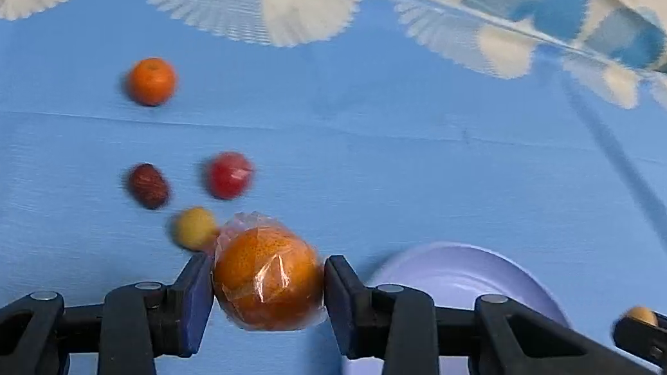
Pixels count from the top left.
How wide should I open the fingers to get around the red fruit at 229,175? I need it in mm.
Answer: Something like 35 mm.
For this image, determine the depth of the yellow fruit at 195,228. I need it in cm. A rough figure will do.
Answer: 29 cm from the camera.
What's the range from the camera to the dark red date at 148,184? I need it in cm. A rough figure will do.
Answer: Somewhere near 31 cm.
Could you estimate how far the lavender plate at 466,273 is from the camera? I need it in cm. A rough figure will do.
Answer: That's 33 cm.
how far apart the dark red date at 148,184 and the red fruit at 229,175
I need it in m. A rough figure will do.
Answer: approx 0.06 m
